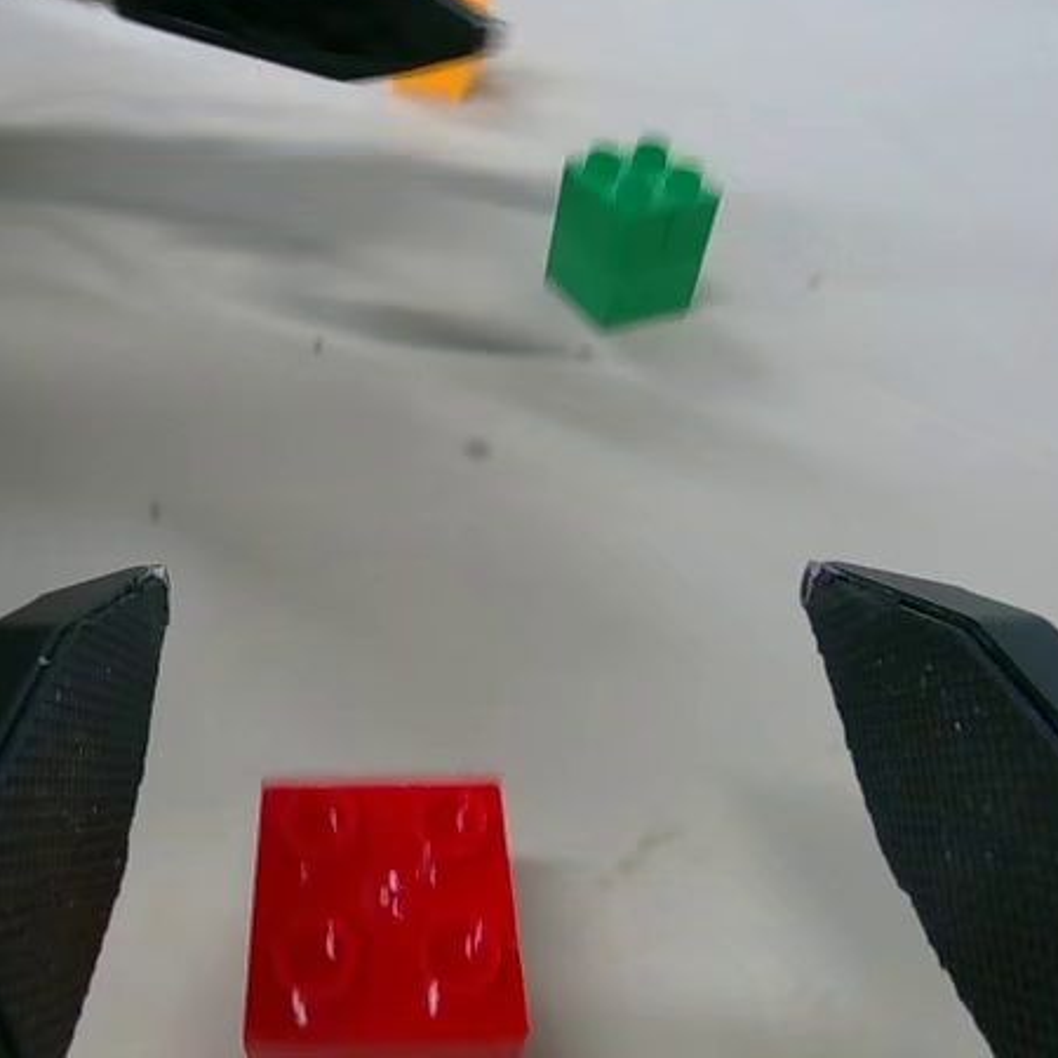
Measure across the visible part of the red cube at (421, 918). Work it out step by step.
Physical size ~ 3.1 cm
Endpoints: (252, 918), (518, 918)
Size in pixels = 518 - 252 = 266 px
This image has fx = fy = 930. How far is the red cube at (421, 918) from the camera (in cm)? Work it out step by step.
Depth = focal length * physical size / size in pixels = 930 * 3.1 / 266 = 10.8 cm
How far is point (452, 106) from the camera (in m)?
0.348
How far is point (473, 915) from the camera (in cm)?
10.9
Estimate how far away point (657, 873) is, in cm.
14.5
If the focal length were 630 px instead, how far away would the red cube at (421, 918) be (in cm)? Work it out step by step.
Depth = focal length * physical size / size in pixels = 630 * 3.1 / 266 = 7.3 cm
